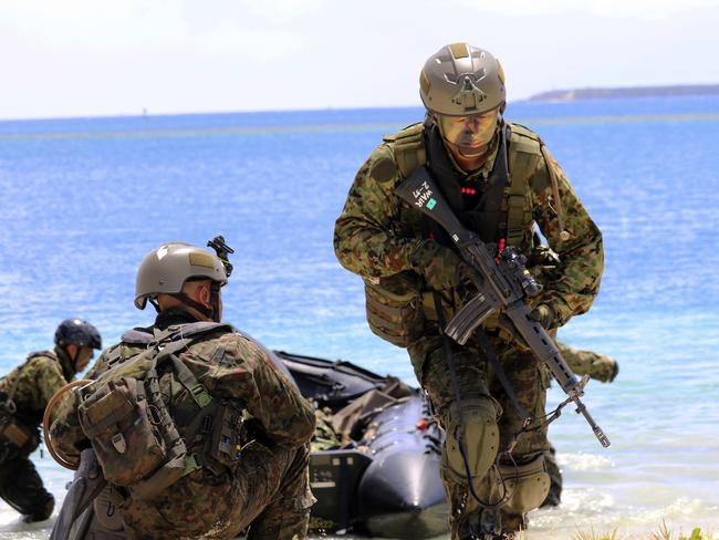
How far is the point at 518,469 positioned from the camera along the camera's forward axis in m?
11.2

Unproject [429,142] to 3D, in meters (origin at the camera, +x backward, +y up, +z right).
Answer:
(-10.95, 0.55, 0.30)

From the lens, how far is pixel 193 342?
9.20m

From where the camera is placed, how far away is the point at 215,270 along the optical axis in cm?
987

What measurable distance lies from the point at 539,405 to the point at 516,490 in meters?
0.41

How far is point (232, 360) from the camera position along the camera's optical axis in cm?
909

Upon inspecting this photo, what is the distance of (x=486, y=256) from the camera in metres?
10.5

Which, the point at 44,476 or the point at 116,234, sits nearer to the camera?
the point at 44,476

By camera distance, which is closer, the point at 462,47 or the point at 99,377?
the point at 99,377

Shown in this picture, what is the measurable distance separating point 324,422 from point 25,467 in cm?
234

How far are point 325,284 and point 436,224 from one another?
33.2 metres

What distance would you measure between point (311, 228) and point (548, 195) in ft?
189

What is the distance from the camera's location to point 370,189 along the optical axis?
10.9 metres

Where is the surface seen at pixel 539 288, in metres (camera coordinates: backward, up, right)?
(-10.42, -0.08, 0.74)

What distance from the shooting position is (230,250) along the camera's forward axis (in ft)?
34.3

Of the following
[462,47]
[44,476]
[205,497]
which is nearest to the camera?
[205,497]

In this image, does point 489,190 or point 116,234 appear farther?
point 116,234

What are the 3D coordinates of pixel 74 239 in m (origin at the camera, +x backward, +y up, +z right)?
(-64.04, 0.77, -7.23)

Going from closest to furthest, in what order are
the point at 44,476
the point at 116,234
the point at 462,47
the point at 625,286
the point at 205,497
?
the point at 205,497
the point at 462,47
the point at 44,476
the point at 625,286
the point at 116,234

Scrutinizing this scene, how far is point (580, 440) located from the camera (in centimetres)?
2237

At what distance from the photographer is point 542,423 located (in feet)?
36.5

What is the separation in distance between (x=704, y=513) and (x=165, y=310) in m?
8.09

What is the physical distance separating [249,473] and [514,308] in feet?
5.20
